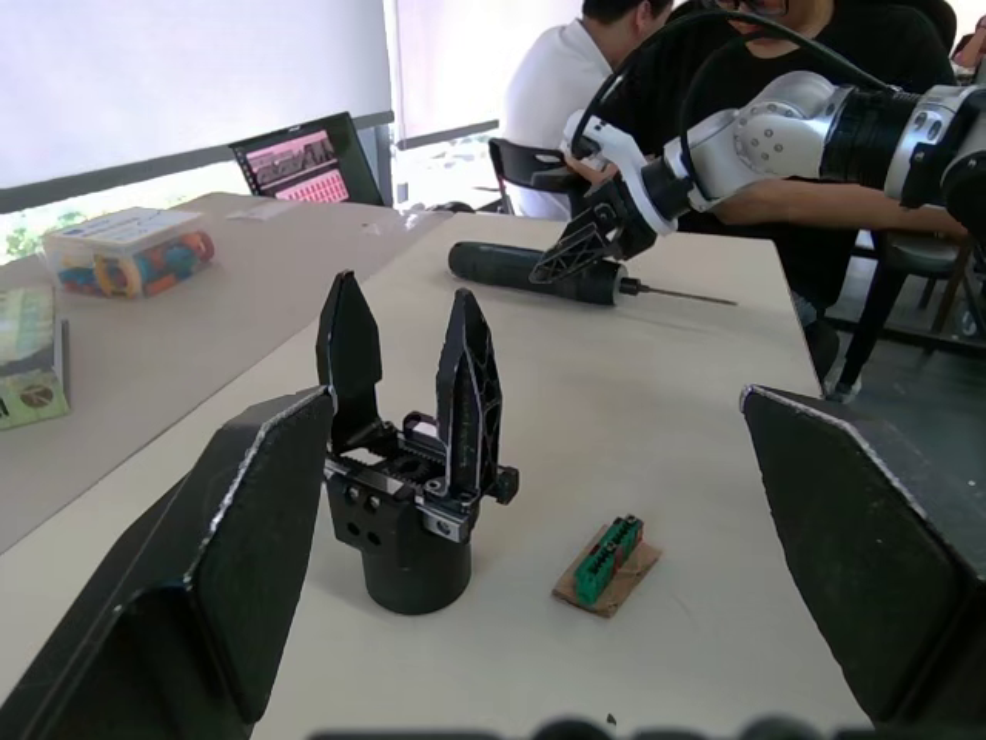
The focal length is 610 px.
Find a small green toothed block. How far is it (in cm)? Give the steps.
Position in the image: (593, 574)
Opposite edges: (576, 598), (635, 518)
Size in the image = √((635 - 576)² + (598 - 518)²) = 99 px
Actual size ≈ 4.6 cm
Depth = focal length · actual size / size in the image = 610 · 4.6 / 99 = 28.3 cm
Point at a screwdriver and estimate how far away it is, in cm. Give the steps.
Position in the image: (484, 262)
Opposite edges: (448, 260), (736, 302)
Size in the image = √((736 - 448)² + (302 - 260)²) = 291 px
Actual size ≈ 27.5 cm
Depth = focal length · actual size / size in the image = 610 · 27.5 / 291 = 57.6 cm
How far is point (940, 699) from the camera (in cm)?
6.1
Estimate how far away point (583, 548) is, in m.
0.294
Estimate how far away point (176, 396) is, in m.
0.415
